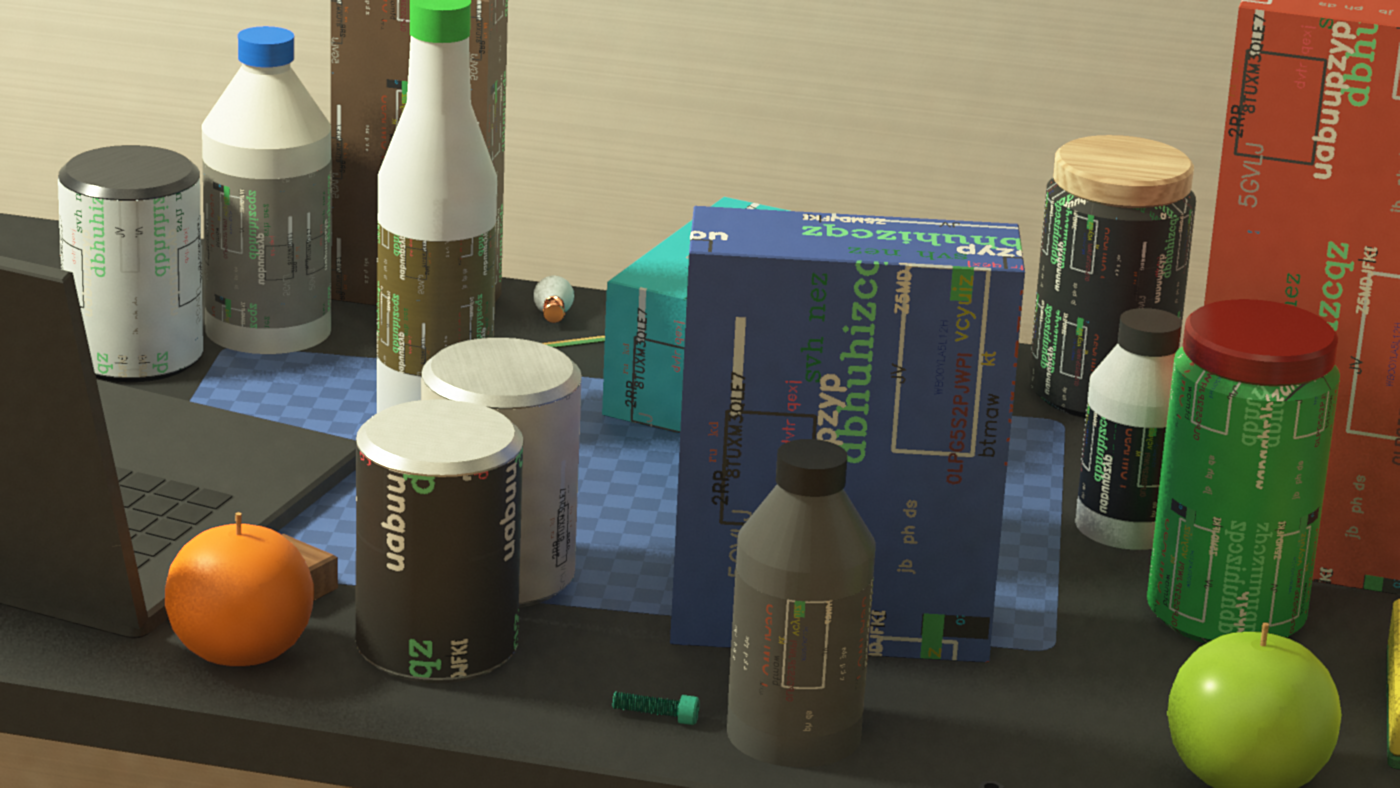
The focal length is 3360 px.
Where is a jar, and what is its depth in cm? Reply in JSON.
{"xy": [1243, 469], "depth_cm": 152.9}
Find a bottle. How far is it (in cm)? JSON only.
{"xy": [801, 615], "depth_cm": 142.5}
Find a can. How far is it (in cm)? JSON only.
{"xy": [438, 540], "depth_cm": 147.4}
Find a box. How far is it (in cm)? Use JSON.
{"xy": [862, 380], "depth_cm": 149.1}
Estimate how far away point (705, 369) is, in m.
1.492
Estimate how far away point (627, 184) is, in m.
2.131
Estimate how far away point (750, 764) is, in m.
1.456
